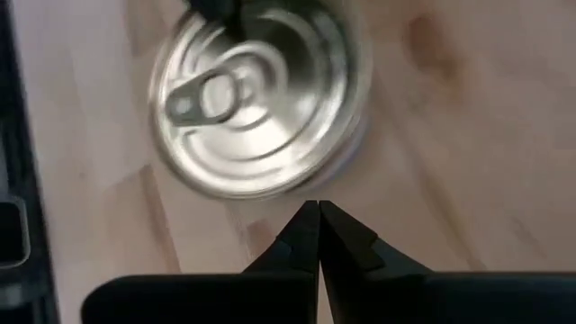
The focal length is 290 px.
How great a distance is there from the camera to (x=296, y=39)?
0.107m

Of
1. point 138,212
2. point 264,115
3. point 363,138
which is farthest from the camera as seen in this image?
point 138,212

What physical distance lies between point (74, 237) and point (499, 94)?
0.240m

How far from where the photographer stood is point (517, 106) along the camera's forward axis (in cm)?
11.1

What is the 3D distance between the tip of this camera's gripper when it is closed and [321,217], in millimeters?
20

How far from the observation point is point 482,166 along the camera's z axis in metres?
0.112

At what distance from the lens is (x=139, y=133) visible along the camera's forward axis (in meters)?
0.174

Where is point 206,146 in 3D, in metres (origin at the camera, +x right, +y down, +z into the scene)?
(-0.034, -0.006, 0.113)

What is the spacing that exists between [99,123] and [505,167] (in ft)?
0.725

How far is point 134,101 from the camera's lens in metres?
0.179

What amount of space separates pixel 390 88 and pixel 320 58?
0.134ft

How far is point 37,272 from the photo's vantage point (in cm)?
17.8

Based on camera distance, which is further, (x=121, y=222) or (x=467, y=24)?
(x=121, y=222)

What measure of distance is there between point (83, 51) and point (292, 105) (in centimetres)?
18.4

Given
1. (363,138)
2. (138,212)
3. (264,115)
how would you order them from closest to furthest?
(264,115) → (363,138) → (138,212)

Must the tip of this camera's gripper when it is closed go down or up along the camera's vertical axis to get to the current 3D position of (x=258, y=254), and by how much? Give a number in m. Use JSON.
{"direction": "down", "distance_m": 0.025}

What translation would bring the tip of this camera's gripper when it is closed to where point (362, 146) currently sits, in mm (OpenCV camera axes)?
(20, -25, 20)

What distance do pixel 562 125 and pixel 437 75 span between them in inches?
1.86

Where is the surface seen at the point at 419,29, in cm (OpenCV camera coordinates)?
(5.6, -5.8, 12.7)

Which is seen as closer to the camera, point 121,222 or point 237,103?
point 237,103

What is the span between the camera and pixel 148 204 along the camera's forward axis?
0.164 m

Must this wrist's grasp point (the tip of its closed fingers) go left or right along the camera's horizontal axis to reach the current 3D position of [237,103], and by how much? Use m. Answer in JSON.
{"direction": "left", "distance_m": 0.032}

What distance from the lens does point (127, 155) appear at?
17.5 cm

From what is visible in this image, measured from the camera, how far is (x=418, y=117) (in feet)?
0.402

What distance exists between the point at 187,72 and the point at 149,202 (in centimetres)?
8.6

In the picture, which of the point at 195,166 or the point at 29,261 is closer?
the point at 195,166

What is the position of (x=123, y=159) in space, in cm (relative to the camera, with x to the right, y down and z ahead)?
(-10.3, -0.1, 17.5)
